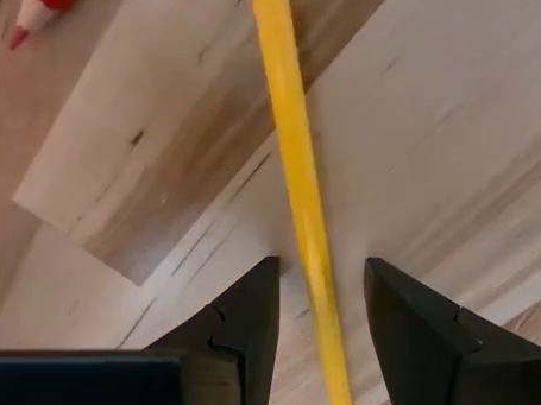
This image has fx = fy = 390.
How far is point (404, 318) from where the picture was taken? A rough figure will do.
approximately 75 mm
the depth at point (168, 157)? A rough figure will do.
approximately 100 mm
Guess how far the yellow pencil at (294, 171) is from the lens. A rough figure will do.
approximately 92 mm
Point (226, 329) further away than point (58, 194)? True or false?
false
